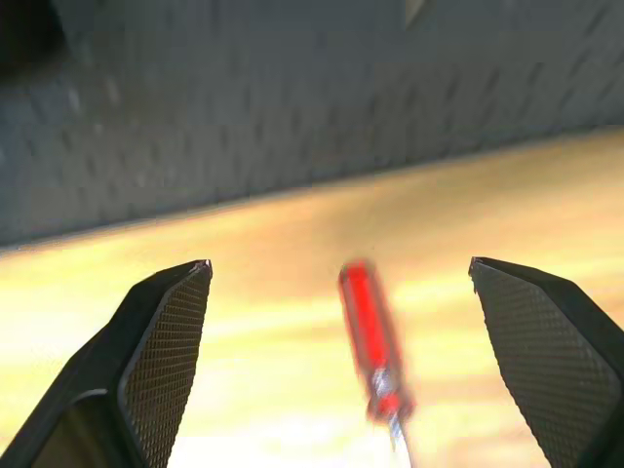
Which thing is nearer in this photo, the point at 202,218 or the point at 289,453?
the point at 289,453

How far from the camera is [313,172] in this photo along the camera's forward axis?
0.941 ft

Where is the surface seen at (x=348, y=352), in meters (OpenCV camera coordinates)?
(0.021, 0.070, 0.230)

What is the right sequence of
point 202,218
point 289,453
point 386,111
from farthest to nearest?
point 202,218 > point 386,111 > point 289,453

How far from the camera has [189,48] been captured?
0.682ft

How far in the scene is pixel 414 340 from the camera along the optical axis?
22.4 cm

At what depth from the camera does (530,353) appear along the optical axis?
7.8 cm

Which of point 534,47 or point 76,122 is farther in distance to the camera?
point 76,122

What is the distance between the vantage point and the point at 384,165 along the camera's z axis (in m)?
0.281

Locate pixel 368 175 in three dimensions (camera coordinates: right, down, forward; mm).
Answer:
(42, -45, 292)

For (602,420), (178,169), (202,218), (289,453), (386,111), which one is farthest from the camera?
(202,218)

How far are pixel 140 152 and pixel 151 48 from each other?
0.082m

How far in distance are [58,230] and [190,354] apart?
321 mm

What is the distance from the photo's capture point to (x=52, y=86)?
0.742 ft

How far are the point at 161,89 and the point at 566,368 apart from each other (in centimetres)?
23.8

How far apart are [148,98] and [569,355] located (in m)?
0.245

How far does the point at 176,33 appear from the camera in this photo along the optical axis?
0.201 metres

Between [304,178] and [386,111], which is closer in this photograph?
[386,111]

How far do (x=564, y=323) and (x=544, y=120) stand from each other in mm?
226

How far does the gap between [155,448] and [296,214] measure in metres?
0.241

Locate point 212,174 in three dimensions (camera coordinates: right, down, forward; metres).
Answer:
(-0.075, -0.046, 0.288)

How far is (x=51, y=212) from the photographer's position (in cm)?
31.8

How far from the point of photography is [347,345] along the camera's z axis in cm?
23.2
